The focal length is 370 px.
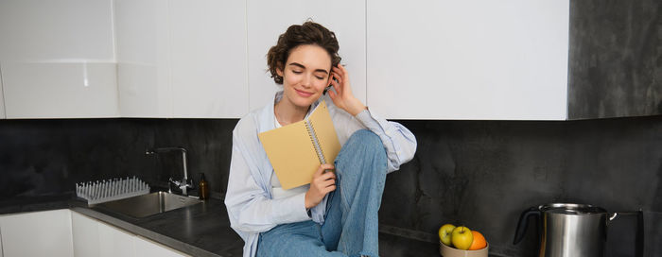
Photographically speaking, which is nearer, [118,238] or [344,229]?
[344,229]

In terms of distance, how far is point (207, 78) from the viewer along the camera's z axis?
1564 millimetres

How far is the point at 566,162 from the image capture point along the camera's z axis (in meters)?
1.18

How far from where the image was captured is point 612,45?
90cm

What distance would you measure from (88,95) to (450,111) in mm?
1927

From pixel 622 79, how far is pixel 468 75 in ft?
1.21

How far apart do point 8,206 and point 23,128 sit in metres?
0.49

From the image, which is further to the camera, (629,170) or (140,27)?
(140,27)

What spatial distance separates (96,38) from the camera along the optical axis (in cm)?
200

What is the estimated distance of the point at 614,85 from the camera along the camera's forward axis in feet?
3.00

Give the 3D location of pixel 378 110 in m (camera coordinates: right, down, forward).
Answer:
(0.14, -0.06, 1.13)

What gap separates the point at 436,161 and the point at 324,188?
1.82ft

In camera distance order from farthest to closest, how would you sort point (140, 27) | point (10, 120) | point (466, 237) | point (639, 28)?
point (10, 120), point (140, 27), point (466, 237), point (639, 28)

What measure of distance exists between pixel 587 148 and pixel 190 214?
66.8 inches

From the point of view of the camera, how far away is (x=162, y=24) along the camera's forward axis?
5.68ft

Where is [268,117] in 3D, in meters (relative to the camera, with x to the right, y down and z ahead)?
(-0.20, -0.03, 1.20)

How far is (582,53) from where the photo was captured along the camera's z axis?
0.87 m

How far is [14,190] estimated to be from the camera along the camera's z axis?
88.6 inches

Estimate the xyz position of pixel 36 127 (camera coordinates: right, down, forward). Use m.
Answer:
(-1.80, -0.01, 2.28)

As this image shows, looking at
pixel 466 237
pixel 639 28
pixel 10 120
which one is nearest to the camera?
pixel 639 28

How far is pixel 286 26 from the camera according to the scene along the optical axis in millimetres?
1303

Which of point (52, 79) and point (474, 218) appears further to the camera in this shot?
point (52, 79)

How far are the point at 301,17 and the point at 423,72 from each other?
473mm
